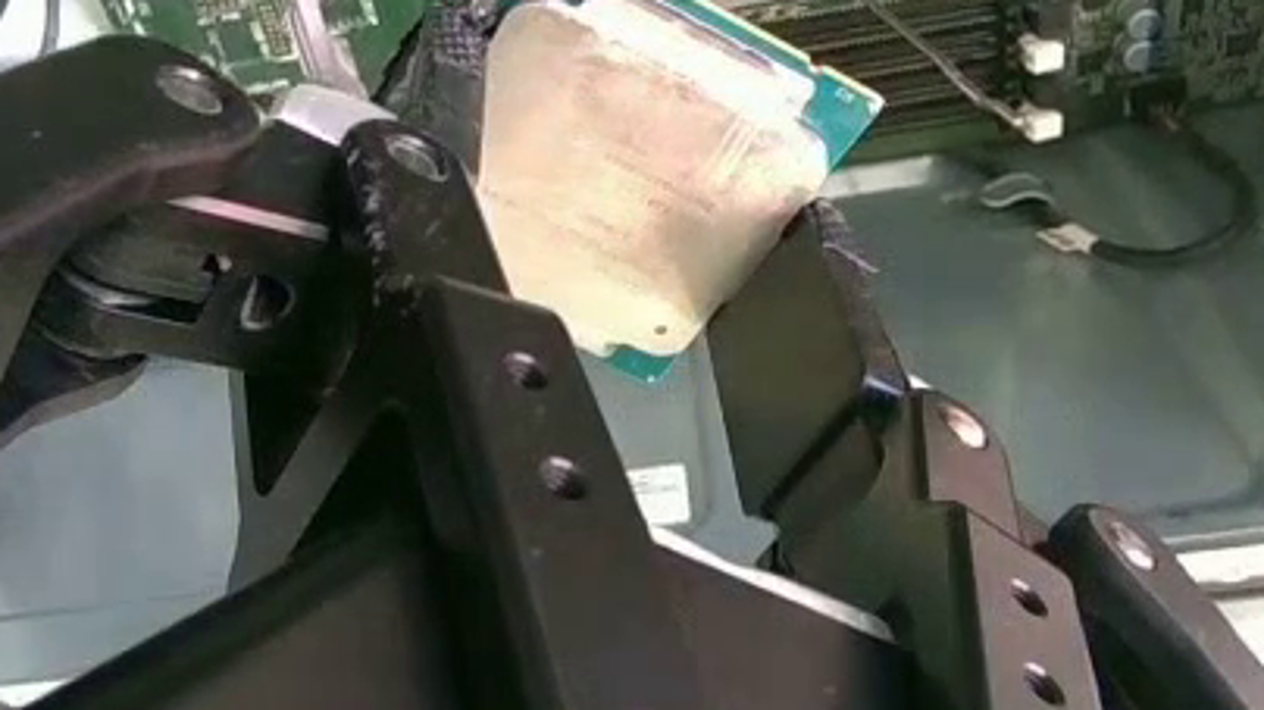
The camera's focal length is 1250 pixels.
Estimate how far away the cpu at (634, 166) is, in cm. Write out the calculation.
Real size: about 4.0 cm
Endpoints: (483, 82), (770, 242)
Apparent size = sqrt((770 - 483)^2 + (242 - 82)^2) = 329 px
Depth = focal length * real size / apparent size = 1250 * 4.0 / 329 = 15.2 cm
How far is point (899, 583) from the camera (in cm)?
9.5
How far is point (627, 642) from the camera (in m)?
0.068
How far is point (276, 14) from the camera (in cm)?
31.7
